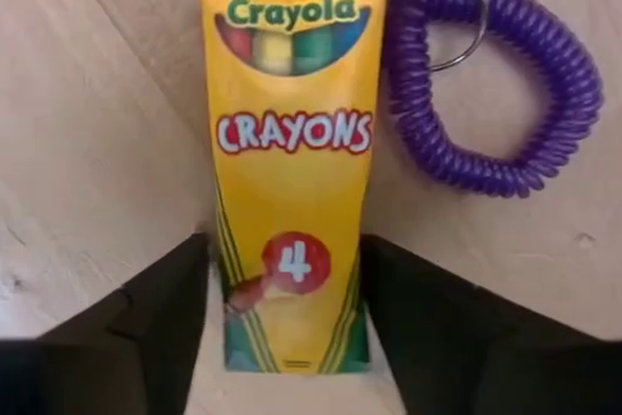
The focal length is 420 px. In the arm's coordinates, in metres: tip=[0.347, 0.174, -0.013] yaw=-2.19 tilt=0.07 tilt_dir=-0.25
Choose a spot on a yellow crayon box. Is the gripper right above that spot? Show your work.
Yellow crayon box: at (290, 158)
Spot straight below the gripper: (290, 254)
Error right in the image ≈ -0.003 m
Error up in the image ≈ 0.030 m
Image right, in the arm's axes = (cos(yaw), sin(yaw)) = (cos(-2.19), sin(-2.19)) = (-0.580, -0.814)
Image up, in the arm's axes = (-sin(yaw), cos(yaw)) = (0.814, -0.580)
Move = error right * image right + error up * image up = -0.003 * (-0.580, -0.814) + 0.030 * (0.814, -0.580) = (0.026, -0.015) m
Target = tip + move = (0.347, 0.174) + (0.026, -0.015) = (0.373, 0.159) m
Distance to move = sqrt(0.026^2 + (-0.015)^2) = 0.030 m
Lined up (within 0.02 m)? 0.030 >= 0.02, so no
